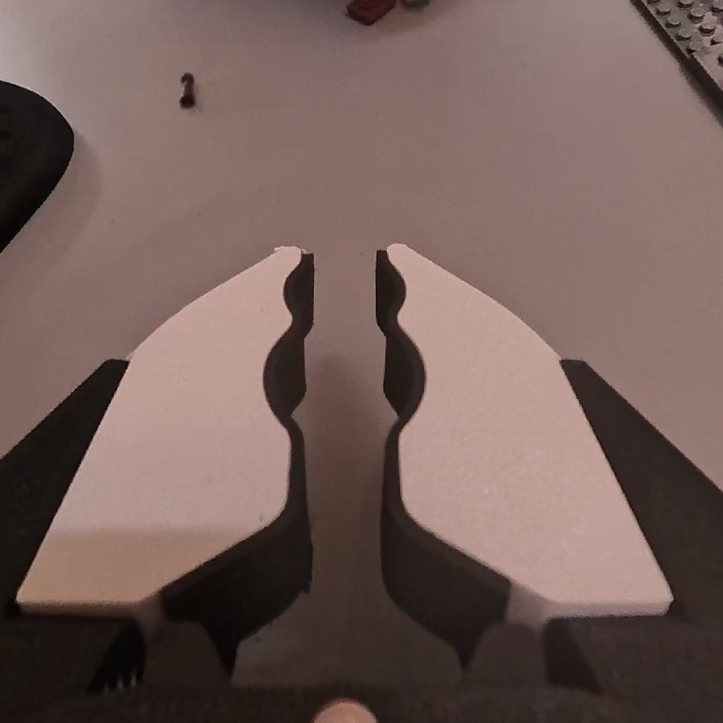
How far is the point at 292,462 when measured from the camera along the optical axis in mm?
80

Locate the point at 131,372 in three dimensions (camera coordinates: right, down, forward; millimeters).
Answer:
(-34, 1, 92)

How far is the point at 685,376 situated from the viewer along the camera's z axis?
17.2 cm

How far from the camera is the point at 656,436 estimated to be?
8.5 cm

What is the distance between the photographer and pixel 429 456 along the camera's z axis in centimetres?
8.1

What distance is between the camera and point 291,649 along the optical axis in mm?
168

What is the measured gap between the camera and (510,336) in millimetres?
101

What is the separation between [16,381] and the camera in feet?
0.748

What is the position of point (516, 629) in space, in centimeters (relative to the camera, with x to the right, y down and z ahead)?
(1.5, 2.5, 6.4)

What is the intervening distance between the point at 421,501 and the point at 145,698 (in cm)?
3.4

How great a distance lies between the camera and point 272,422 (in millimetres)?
85

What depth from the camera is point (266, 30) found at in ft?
0.933

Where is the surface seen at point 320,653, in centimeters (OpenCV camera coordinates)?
(-1.0, 7.1, 16.6)
